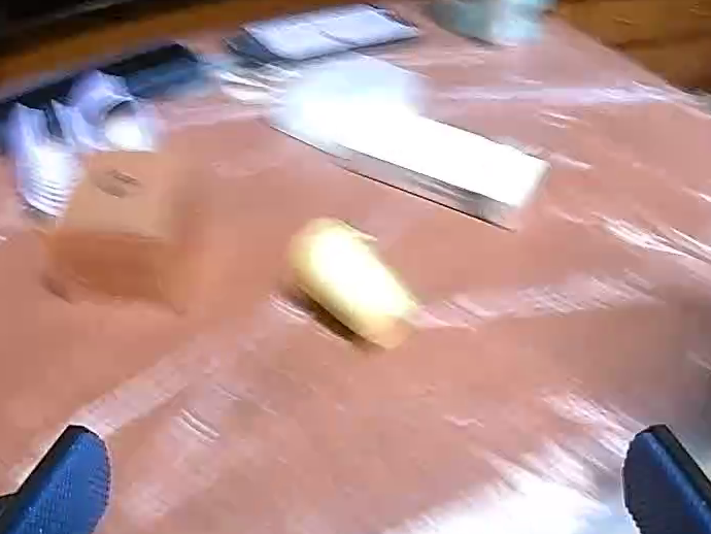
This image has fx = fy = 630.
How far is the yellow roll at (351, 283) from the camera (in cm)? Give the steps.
Actual span ≈ 3.4 cm
Endpoints: (322, 316), (378, 253)
Span in pixels = √((378 − 322)² + (316 − 253)²) = 84 px
Distance from the camera = focal length × actual span / span in pixels = 630 × 3.4 / 84 = 25.5 cm
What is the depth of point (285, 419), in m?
0.234
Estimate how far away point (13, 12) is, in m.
1.081
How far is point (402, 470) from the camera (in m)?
0.220
